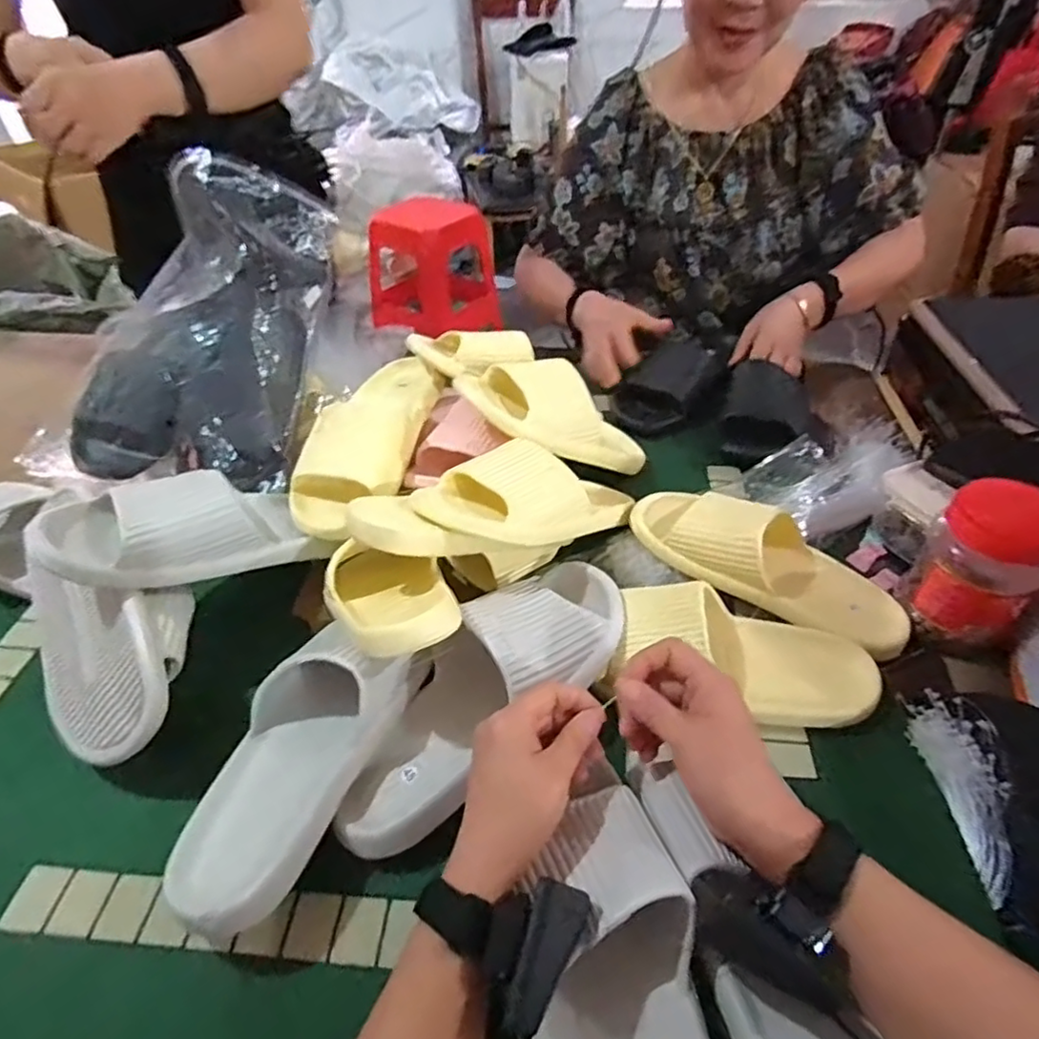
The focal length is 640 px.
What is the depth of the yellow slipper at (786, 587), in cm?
59.5
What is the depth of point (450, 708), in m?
0.455
